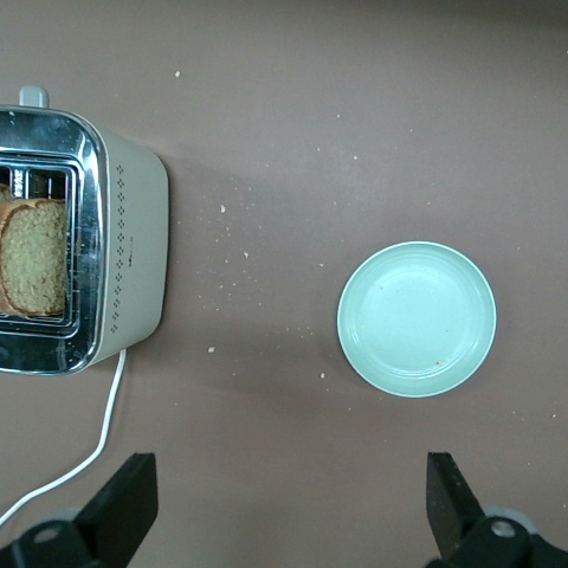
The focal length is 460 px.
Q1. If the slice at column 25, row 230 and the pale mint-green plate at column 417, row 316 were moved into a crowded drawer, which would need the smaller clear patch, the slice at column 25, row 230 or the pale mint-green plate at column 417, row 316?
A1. the slice

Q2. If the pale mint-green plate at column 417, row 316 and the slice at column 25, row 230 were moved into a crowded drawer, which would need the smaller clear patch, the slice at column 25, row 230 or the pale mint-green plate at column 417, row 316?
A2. the slice

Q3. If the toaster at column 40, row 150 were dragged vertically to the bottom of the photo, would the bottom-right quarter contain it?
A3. no

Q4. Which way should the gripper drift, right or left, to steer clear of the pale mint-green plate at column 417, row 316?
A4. left

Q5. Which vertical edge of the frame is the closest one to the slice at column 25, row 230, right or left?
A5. left

